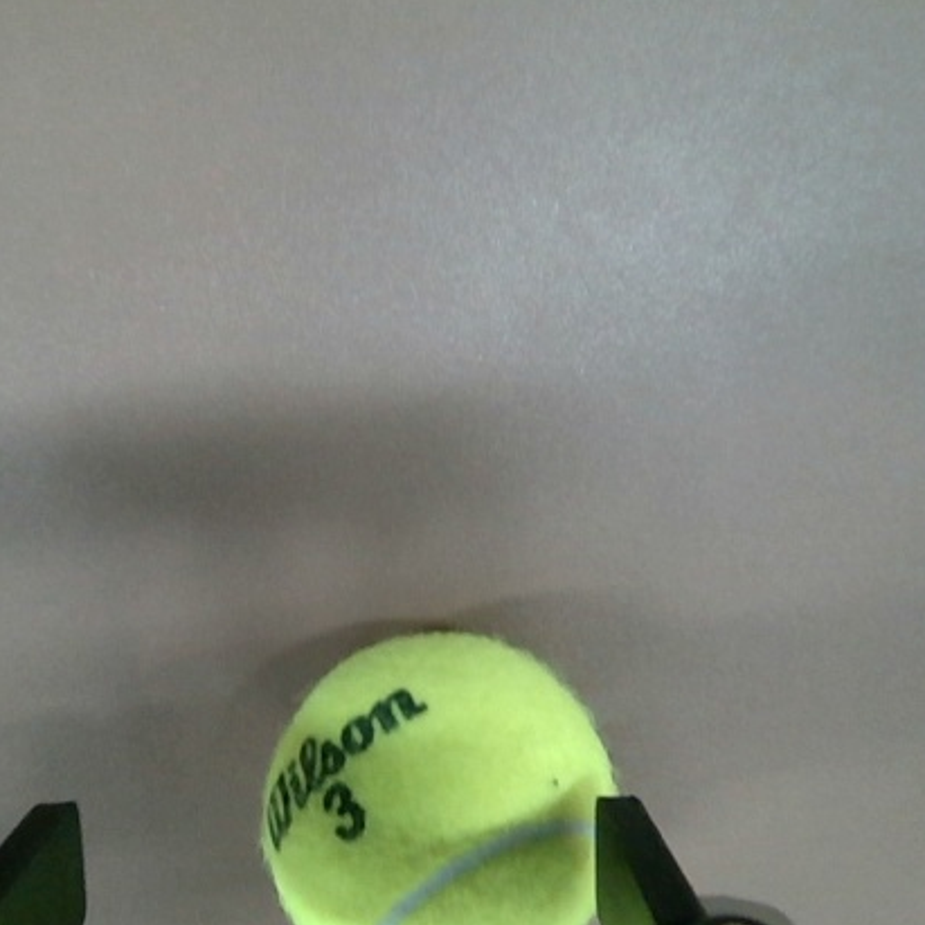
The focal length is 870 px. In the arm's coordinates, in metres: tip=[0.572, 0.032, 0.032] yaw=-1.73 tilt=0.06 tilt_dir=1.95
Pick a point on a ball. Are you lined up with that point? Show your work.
Ball: at (437, 818)
Spot straight below the gripper: (339, 815)
Gap right in the picture ≈ 0.018 m
Gap up in the picture ≈ 0.008 m
Picture right, in the arm's axes = (cos(yaw), sin(yaw)) = (cos(-1.73), sin(-1.73)) = (-0.159, -0.987)
Picture up, in the arm's axes = (-sin(yaw), cos(yaw)) = (0.987, -0.159)
Move = gap right · picture right + gap up · picture up = 0.018 · (-0.159, -0.987) + 0.008 · (0.987, -0.159) = (0.005, -0.019) m
Target = tip + move = (0.572, 0.032) + (0.005, -0.019) = (0.577, 0.013) m
Distance to move = √(0.005² + (-0.019)²) = 0.01965 m
Lined up (within 0.02 m)? 0.01965 < 0.02, so yes
